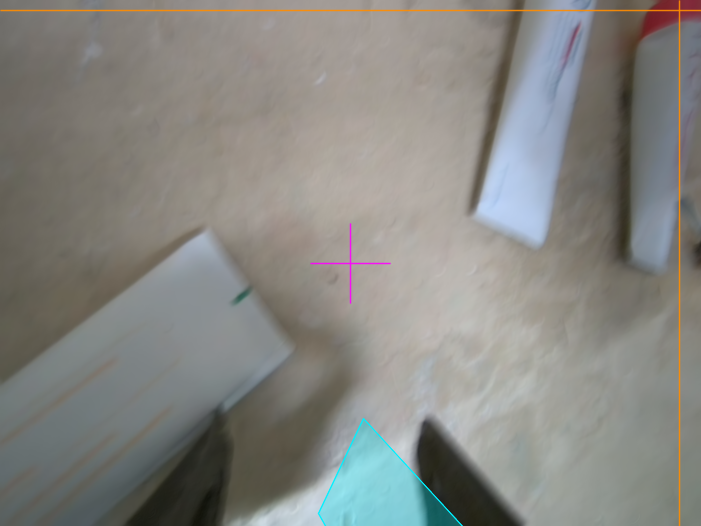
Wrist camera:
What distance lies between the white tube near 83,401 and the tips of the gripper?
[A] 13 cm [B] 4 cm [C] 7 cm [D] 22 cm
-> [C]
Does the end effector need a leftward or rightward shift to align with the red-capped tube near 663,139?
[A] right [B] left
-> [A]
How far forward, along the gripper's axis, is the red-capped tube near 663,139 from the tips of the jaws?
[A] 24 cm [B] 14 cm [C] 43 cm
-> [B]
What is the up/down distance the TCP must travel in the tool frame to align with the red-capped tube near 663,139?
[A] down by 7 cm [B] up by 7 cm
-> [B]
